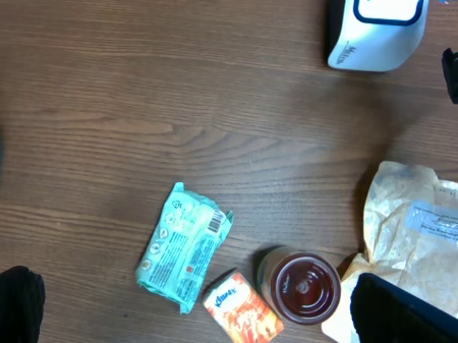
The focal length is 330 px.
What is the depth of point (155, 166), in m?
0.40
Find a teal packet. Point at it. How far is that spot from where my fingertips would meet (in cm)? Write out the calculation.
Where the fingertips would meet: at (191, 287), depth ≈ 9.5 cm
Teal packet: at (191, 230), depth ≈ 36.5 cm
Forward = object depth - fingertip depth = 36.5 - 9.5 = 27.0 cm
Right of the fingertips ≈ -0.2 cm
Down from the fingertips ≈ 3.2 cm
Distance = √(forward² + right² + down²) = √(27.0² + (-0.2)² + 3.2²) = 27.2 cm
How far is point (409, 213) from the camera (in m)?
0.34
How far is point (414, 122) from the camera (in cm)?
40.5
